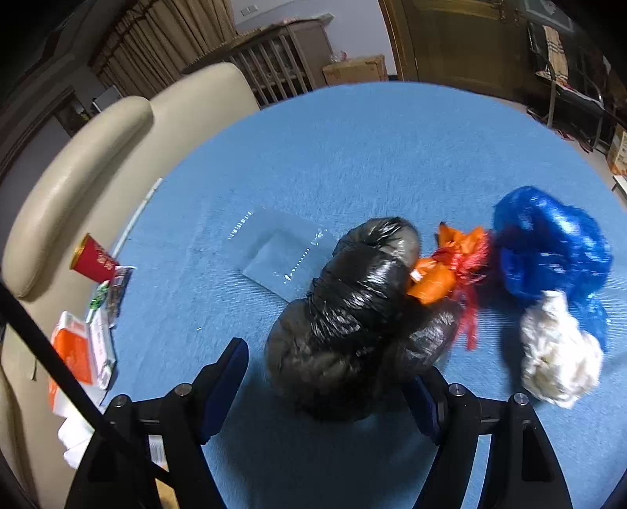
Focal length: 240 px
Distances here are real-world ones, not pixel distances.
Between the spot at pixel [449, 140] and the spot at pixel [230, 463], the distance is 35.0 centimetres.
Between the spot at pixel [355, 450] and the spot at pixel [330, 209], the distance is 17.8 centimetres.
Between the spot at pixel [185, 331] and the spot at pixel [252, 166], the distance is 21.8 centimetres.
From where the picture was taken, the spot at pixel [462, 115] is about 22.4 centimetres away.
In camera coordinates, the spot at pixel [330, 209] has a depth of 19.8 centimetres.
